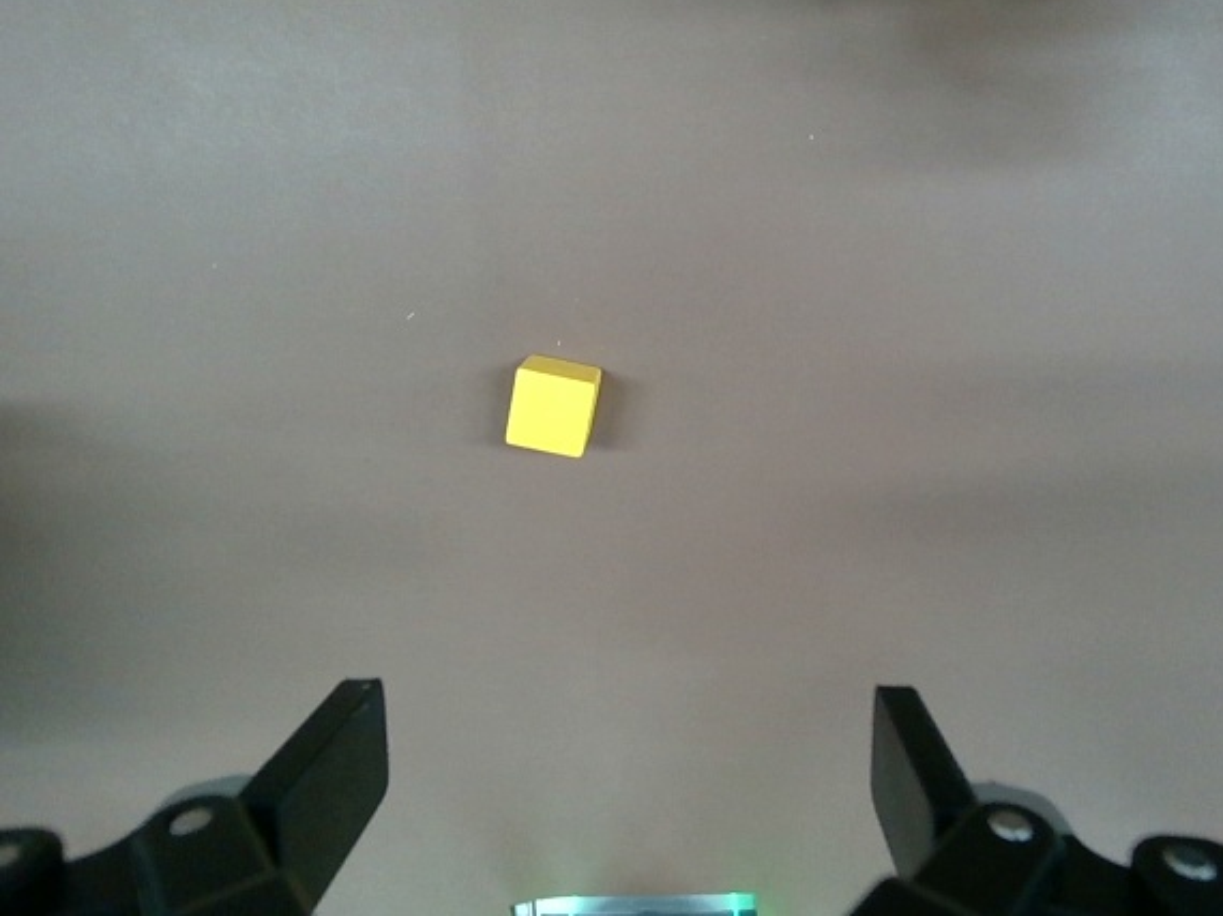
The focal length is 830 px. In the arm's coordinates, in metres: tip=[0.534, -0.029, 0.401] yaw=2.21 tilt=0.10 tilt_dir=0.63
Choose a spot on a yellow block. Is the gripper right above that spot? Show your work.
Yellow block: pixel (554, 391)
Where the gripper would land: (670, 365)
Offset right in the image ~ -0.070 m
Offset up in the image ~ -0.008 m
Image right, in the arm's axes = (cos(yaw), sin(yaw)) = (cos(2.21), sin(2.21)) = (-0.597, 0.803)
Image up, in the arm's axes = (-sin(yaw), cos(yaw)) = (-0.803, -0.597)
Move = offset right * image right + offset up * image up = -0.070 * (-0.597, 0.803) + (-0.008) * (-0.803, -0.597) = (0.048, -0.051) m
Goal = tip + move = (0.534, -0.029) + (0.048, -0.051) = (0.582, -0.080) m
Distance to move = sqrt(0.048**2 + (-0.051)**2) = 0.070 m
Lined up (within 0.02 m)? 0.070 >= 0.02, so no
